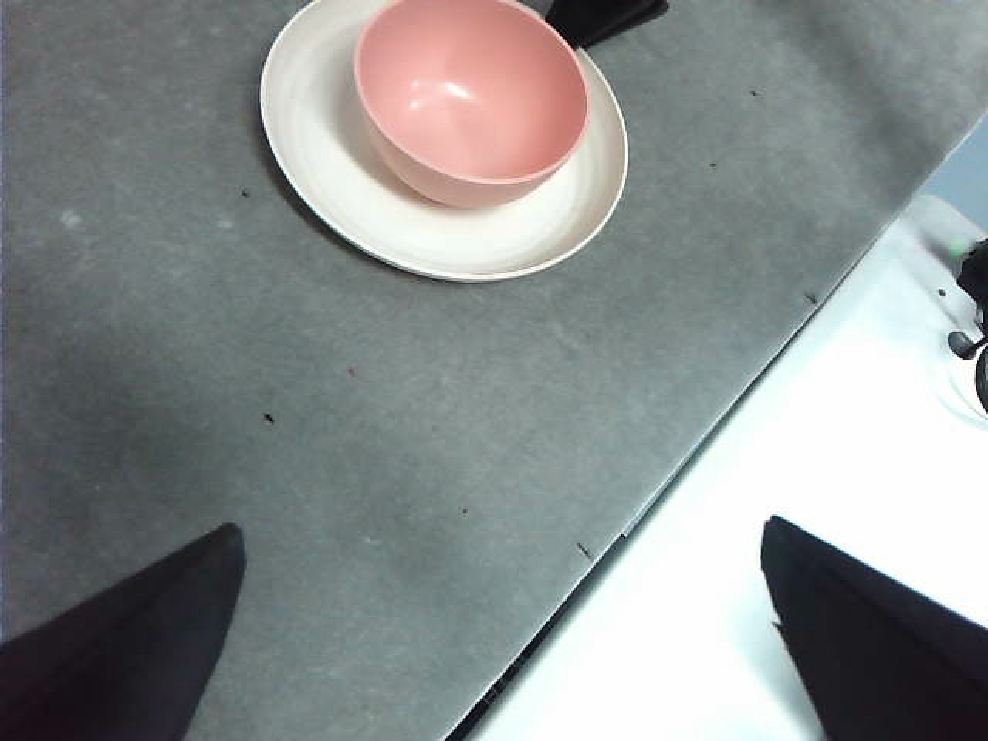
In the image, the sideways direction toward the plate @ (328,158) for the gripper is left.
The vertical direction in the image that takes the gripper away from the plate @ (328,158) is down.
On the horizontal axis of the image, the bowl @ (471,88) is positioned relative to the gripper on the left.
